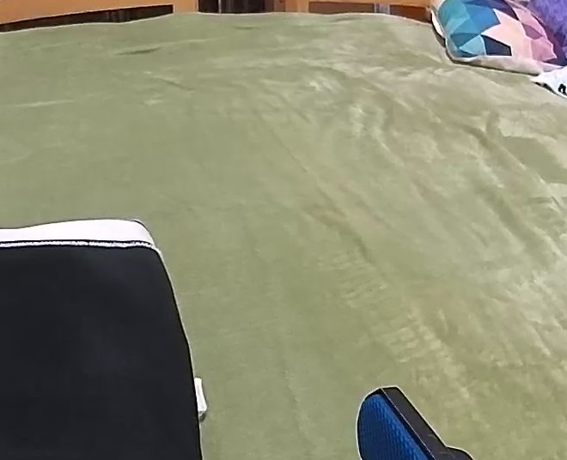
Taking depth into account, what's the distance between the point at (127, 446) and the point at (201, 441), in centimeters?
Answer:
6.4 centimeters
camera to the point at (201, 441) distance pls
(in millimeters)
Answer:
344 millimeters
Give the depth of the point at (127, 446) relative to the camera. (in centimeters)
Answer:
29.5 centimeters
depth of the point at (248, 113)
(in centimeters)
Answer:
78.2 centimeters
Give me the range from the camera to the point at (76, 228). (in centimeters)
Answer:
42.4 centimeters
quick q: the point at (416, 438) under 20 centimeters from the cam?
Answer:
yes
